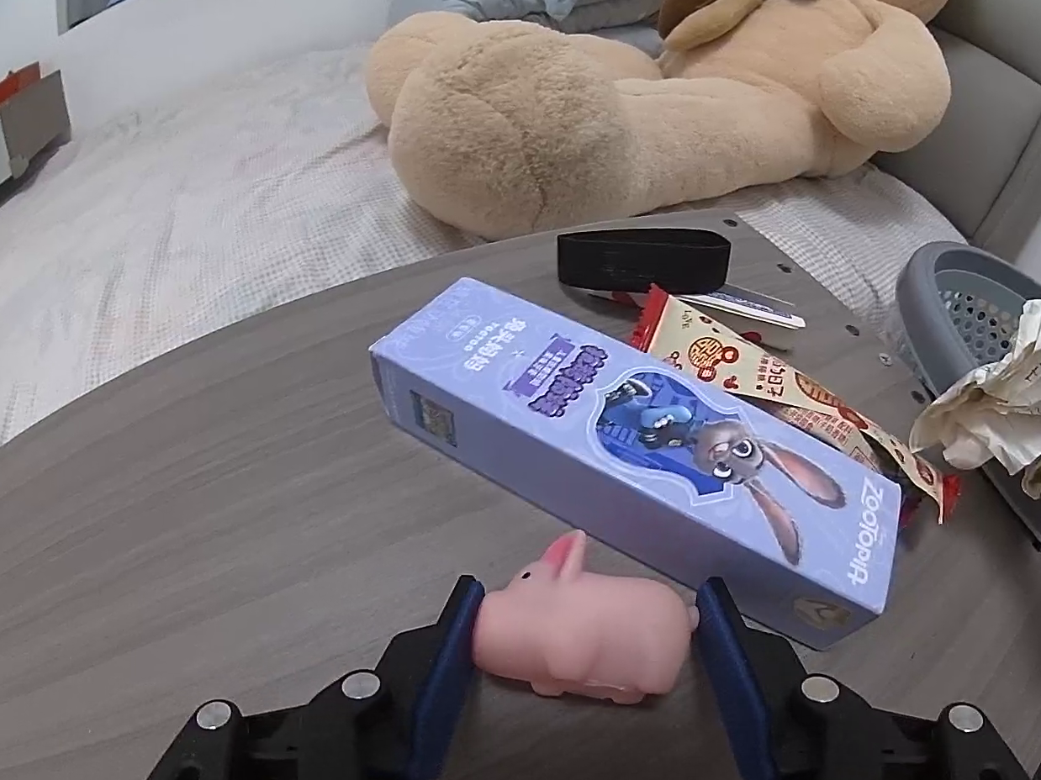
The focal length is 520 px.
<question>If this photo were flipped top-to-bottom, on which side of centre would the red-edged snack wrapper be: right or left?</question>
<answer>Right.</answer>
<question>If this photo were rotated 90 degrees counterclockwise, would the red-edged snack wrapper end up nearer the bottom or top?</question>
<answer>Top.</answer>
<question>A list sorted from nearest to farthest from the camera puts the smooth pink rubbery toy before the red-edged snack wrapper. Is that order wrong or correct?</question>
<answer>Correct.</answer>
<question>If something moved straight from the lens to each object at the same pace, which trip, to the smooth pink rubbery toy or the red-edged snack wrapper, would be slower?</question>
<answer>The red-edged snack wrapper.</answer>
